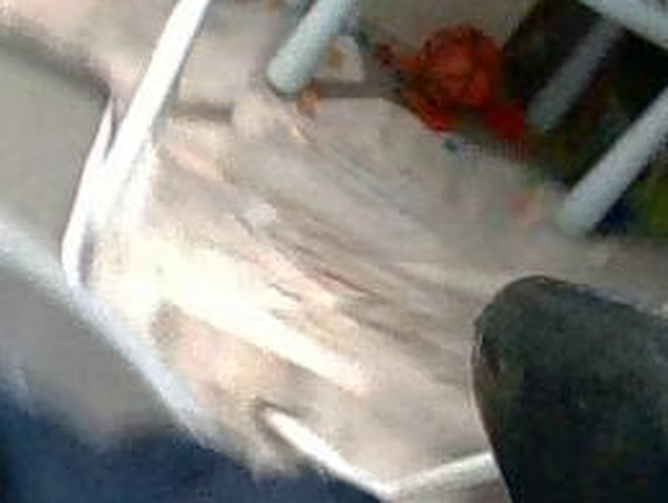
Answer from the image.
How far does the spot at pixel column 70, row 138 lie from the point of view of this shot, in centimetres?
About 71.5cm from the camera.
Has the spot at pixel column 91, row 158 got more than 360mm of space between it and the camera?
Yes
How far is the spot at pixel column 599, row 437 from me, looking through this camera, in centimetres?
Roughly 8.4cm from the viewpoint.
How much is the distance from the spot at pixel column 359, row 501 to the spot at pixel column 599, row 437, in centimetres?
Close to 8.9cm.
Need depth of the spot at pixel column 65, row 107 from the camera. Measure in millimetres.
About 741mm.
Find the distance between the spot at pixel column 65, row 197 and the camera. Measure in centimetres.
Around 66.4cm.
